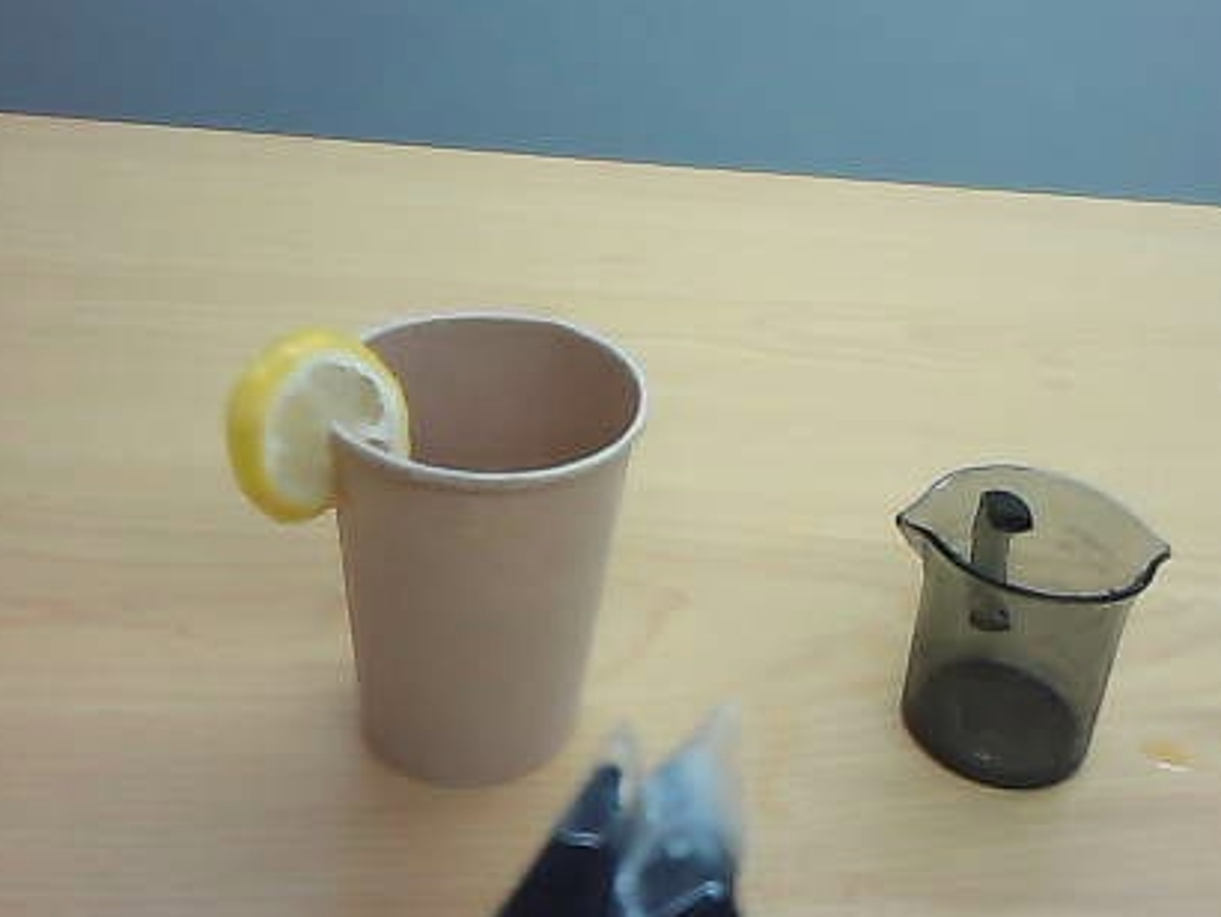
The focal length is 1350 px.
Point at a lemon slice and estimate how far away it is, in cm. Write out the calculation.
Position in the image: (311, 421)
Edges: (235, 477), (384, 363)
Size in the image = sqrt((384 - 235)**2 + (477 - 363)**2) = 188 px
Real size ~ 3.9 cm
Distance from the camera = focal length * real size / size in the image = 1350 * 3.9 / 188 = 28.0 cm
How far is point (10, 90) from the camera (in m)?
1.696
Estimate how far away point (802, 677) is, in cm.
36.9
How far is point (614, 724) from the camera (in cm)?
34.5
